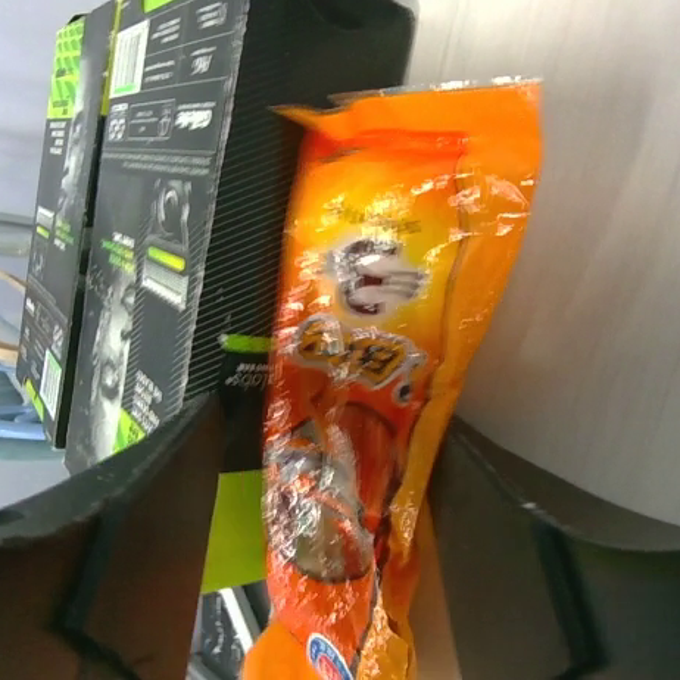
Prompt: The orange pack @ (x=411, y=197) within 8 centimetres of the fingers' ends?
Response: yes

